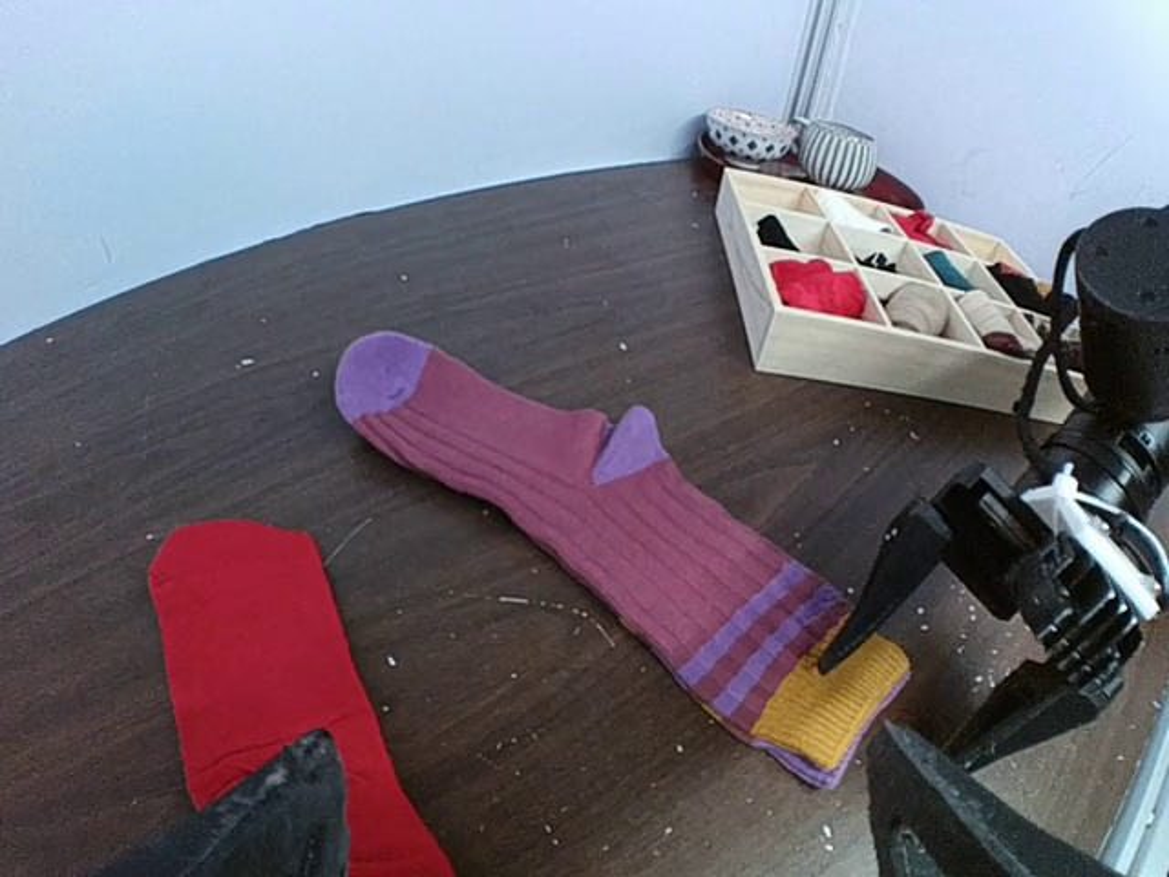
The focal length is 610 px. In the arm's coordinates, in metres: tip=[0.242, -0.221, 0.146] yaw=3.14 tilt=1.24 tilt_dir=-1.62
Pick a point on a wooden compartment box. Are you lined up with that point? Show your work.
Wooden compartment box: at (947, 366)
Where the gripper would land if it went straight down: (564, 869)
Gap right in the picture ≈ 0.255 m
Gap up in the picture ≈ 0.293 m
Picture right, in the arm's axes = (cos(yaw), sin(yaw)) = (cos(3.14), sin(3.14)) = (-1.000, 0.002)
Picture up, in the arm's axes = (-sin(yaw), cos(yaw)) = (-0.002, -1.000)
Move = gap right · picture right + gap up · picture up = 0.255 · (-1.000, 0.002) + 0.293 · (-0.002, -1.000) = (-0.256, -0.292) m
Goal = tip + move = (0.242, -0.221) + (-0.256, -0.292) = (-0.014, -0.513) m
Length of the move = √((-0.256)² + (-0.292)²) = 0.388 m
Lined up (within 0.02 m)? 0.388 ≥ 0.02, so no
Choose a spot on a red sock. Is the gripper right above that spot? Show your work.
Red sock: at (262, 675)
Where the gripper would land if it went straight down: (564, 869)
Gap right in the picture ≈ -0.126 m
Gap up in the picture ≈ 0.059 m
Picture right, in the arm's axes = (cos(yaw), sin(yaw)) = (cos(3.14), sin(3.14)) = (-1.000, 0.002)
Picture up, in the arm's axes = (-sin(yaw), cos(yaw)) = (-0.002, -1.000)
Move = gap right · picture right + gap up · picture up = -0.126 · (-1.000, 0.002) + 0.059 · (-0.002, -1.000) = (0.126, -0.059) m
Goal = tip + move = (0.242, -0.221) + (0.126, -0.059) = (0.368, -0.280) m
Length of the move = √(0.126² + (-0.059)²) = 0.139 m
Lined up (within 0.02 m)? 0.139 ≥ 0.02, so no
